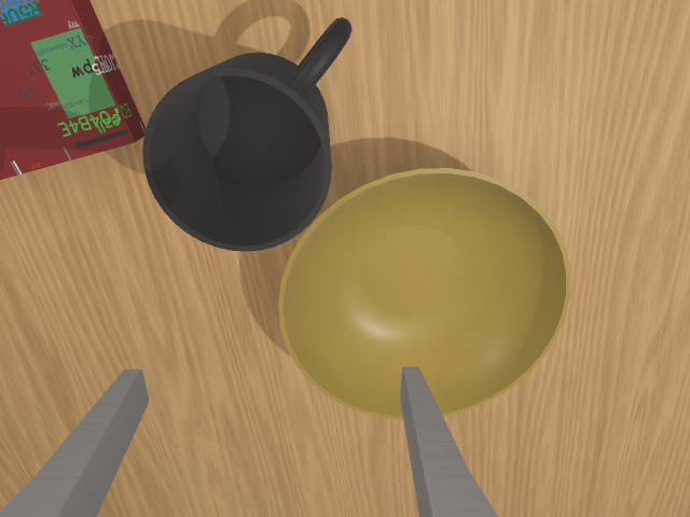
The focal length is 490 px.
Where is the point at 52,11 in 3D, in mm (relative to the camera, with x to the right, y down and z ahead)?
(-153, -130, 257)

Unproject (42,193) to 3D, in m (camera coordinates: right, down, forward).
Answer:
(-0.200, -0.043, 0.325)

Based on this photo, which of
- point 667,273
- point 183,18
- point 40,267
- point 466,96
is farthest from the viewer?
point 667,273

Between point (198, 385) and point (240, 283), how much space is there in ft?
0.34

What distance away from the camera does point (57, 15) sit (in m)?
0.26

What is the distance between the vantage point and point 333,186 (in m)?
0.33

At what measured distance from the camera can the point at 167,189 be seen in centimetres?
23.4

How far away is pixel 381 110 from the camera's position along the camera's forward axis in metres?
0.31

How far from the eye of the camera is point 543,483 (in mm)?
472

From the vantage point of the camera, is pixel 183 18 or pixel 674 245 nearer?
pixel 183 18

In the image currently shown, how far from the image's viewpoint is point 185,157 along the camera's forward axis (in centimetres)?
27.1

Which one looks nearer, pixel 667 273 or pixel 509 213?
pixel 509 213

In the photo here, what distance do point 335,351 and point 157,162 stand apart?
19.1 cm

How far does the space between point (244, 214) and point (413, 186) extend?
4.30 inches

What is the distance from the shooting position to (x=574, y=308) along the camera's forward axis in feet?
1.26

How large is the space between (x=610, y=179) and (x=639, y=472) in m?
0.31

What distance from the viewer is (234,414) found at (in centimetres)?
41.6
